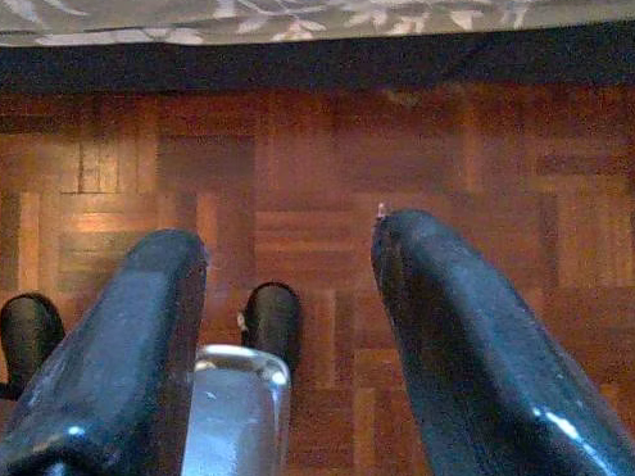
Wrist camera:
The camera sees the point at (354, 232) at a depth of 70.2 centimetres.
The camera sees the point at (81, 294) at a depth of 67.1 centimetres.
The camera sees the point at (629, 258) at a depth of 74.2 centimetres.
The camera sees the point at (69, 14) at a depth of 43.0 centimetres.
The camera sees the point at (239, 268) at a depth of 69.0 centimetres.
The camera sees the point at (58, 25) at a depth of 44.3 centimetres.
